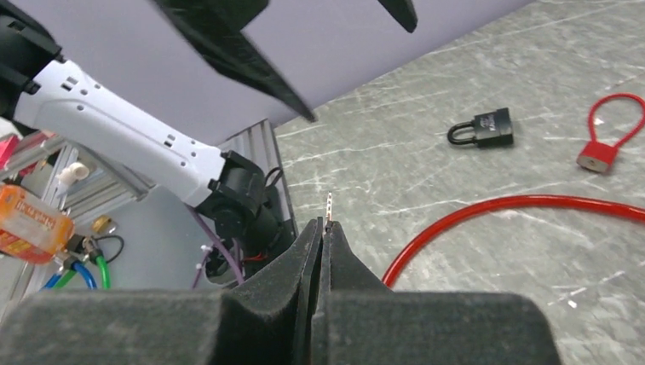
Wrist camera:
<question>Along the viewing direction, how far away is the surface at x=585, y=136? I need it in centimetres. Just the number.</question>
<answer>46.2</answer>
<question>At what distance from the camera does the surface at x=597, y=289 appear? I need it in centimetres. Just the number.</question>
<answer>34.9</answer>
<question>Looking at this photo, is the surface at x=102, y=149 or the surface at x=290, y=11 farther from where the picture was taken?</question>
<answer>surface at x=290, y=11</answer>
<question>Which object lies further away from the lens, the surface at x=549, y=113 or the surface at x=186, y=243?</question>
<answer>surface at x=186, y=243</answer>
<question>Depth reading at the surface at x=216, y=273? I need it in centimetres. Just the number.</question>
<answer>54.7</answer>
